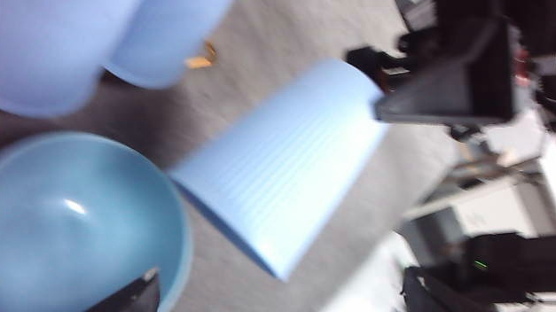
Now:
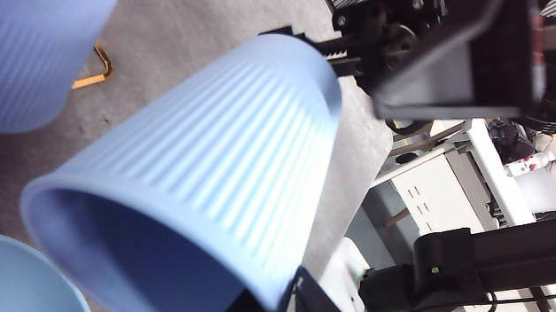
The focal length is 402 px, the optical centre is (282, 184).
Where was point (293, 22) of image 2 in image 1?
[370, 35]
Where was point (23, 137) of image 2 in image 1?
[150, 99]
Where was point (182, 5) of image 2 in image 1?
[274, 12]
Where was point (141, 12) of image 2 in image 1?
[241, 15]
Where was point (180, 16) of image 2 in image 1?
[271, 21]
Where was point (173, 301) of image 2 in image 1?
hidden
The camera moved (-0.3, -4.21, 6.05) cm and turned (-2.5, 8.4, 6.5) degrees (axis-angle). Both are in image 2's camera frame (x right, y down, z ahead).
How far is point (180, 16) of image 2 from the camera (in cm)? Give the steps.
Same point in image 1: (271, 21)
Lens distortion: small
Corrected for the turn = (271, 21) rotated by (2.5, -8.4, -6.5) degrees = (190, 3)
Shift in y = 3 - 16 = -13 px
Pixels from centre = 3 - 184 = -181 px
Depth = (focal length * move down - pixels from centre * move ahead) / shift = (402 * (-4.21) - (-181) * 6.05) / (-13) = (-1692.42 - (-1095.05)) / (-13) = -597.37 / (-13) = 46.0 cm
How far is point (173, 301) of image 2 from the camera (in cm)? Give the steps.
Same point in image 1: hidden, so can't triangulate
Depth by eye: about 14.5 cm
